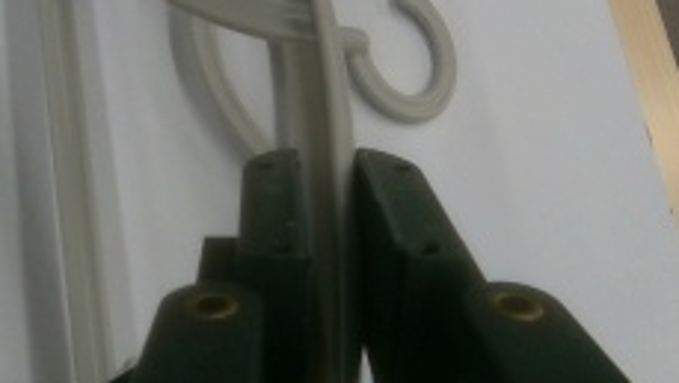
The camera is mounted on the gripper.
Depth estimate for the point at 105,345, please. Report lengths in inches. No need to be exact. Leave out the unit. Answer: 8
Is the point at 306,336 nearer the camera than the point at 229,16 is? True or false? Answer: true
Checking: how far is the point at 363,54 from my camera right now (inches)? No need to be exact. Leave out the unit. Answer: 11
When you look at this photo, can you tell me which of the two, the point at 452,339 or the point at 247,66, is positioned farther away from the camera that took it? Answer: point at 247,66
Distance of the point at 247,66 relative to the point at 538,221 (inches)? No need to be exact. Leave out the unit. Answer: 6
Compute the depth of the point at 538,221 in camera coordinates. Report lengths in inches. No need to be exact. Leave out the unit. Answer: 12
